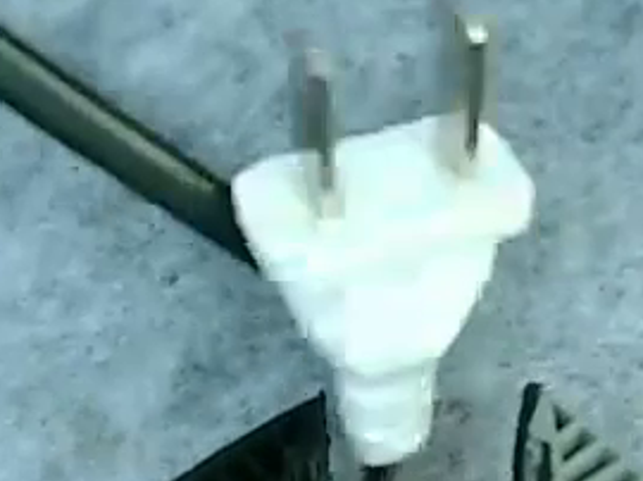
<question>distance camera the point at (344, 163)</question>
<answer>Approximately 0.100 m.</answer>
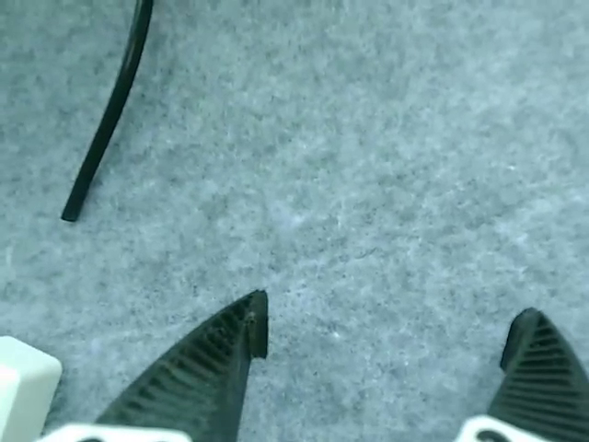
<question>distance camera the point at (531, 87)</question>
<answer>Approximately 0.131 m.</answer>
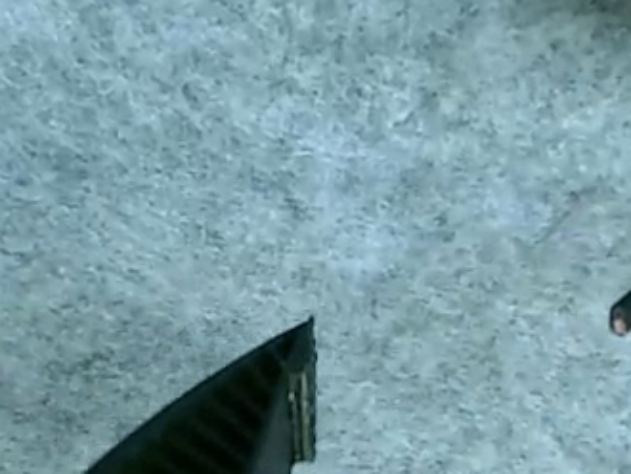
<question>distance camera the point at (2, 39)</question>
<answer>Approximately 0.129 m.</answer>
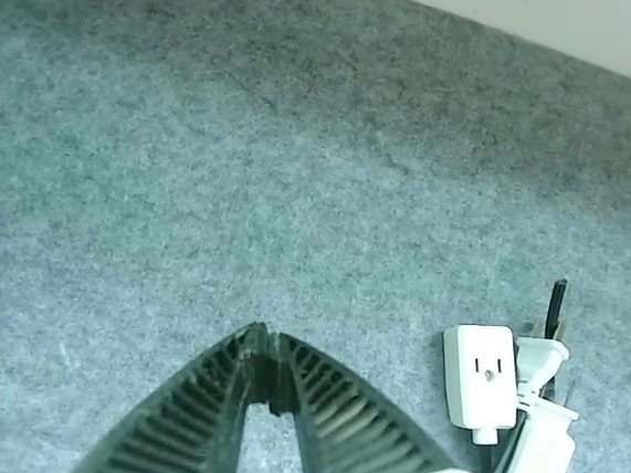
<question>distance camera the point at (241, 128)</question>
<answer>Approximately 0.271 m.</answer>
